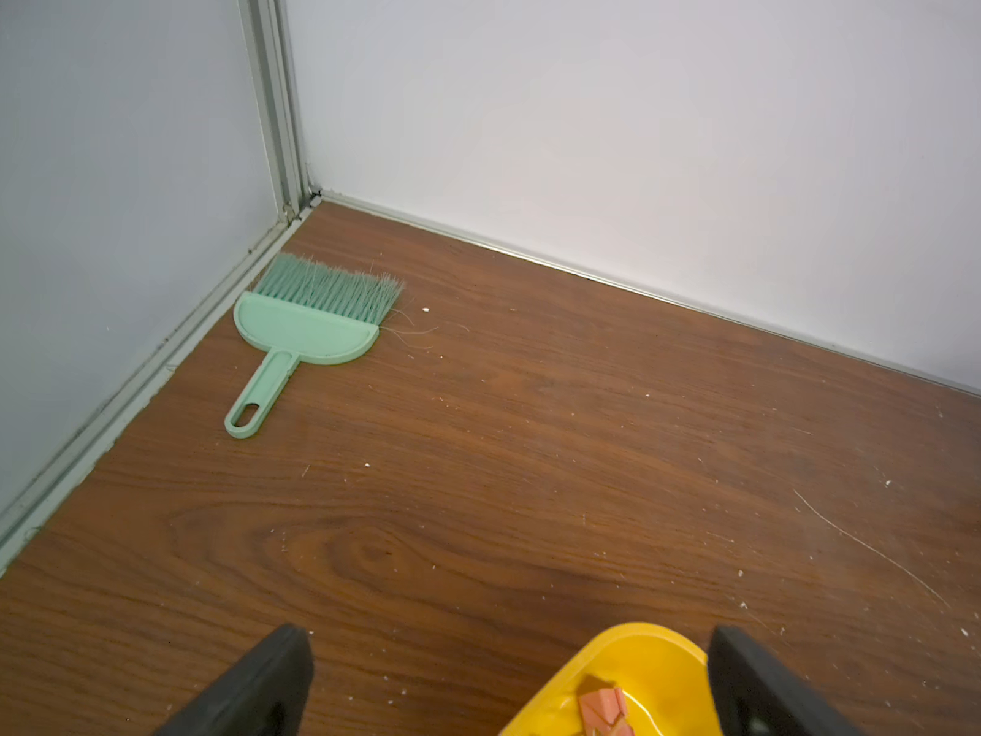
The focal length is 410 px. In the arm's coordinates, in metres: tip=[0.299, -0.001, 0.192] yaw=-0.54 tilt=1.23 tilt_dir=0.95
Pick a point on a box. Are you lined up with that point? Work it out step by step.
Box: pixel (634, 657)
Spot straight below the gripper: below the image
Offset right in the image ≈ 0.109 m
Offset up in the image ≈ 0.033 m
Image right, in the arm's axes = (cos(yaw), sin(yaw)) = (cos(-0.54), sin(-0.54)) = (0.858, -0.514)
Image up, in the arm's axes = (-sin(yaw), cos(yaw)) = (0.514, 0.858)
Move = offset right * image right + offset up * image up = 0.109 * (0.858, -0.514) + 0.033 * (0.514, 0.858) = (0.110, -0.028) m
New position = tip + move = (0.299, -0.001) + (0.110, -0.028) = (0.409, -0.029) m
Length of the move = sqrt(0.110^2 + (-0.028)^2) = 0.114 m
Lined up (within 0.02 m)? 0.114 >= 0.02, so no
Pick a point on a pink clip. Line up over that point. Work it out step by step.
Pink clip: pixel (602, 708)
Spot straight below the gripper: below the image
Offset right in the image ≈ 0.097 m
Offset up in the image ≈ 0.014 m
Image right, in the arm's axes = (cos(yaw), sin(yaw)) = (cos(-0.54), sin(-0.54)) = (0.858, -0.514)
Image up, in the arm's axes = (-sin(yaw), cos(yaw)) = (0.514, 0.858)
Move = offset right * image right + offset up * image up = 0.097 * (0.858, -0.514) + 0.014 * (0.514, 0.858) = (0.090, -0.038) m
New position = tip + move = (0.299, -0.001) + (0.090, -0.038) = (0.389, -0.039) m
Length of the move = sqrt(0.090^2 + (-0.038)^2) = 0.098 m
Lined up to begin with (within 0.02 m)? 0.098 >= 0.02, so no
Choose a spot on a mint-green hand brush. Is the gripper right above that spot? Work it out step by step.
Mint-green hand brush: pixel (308, 325)
Spot straight below the gripper: below the image
Offset right in the image ≈ -0.145 m
Offset up in the image ≈ 0.278 m
Image right, in the arm's axes = (cos(yaw), sin(yaw)) = (cos(-0.54), sin(-0.54)) = (0.858, -0.514)
Image up, in the arm's axes = (-sin(yaw), cos(yaw)) = (0.514, 0.858)
Move = offset right * image right + offset up * image up = -0.145 * (0.858, -0.514) + 0.278 * (0.514, 0.858) = (0.018, 0.313) m
New position = tip + move = (0.299, -0.001) + (0.018, 0.313) = (0.317, 0.312) m
Length of the move = sqrt(0.018^2 + 0.313^2) = 0.314 m
Lined up (within 0.02 m)? 0.314 >= 0.02, so no
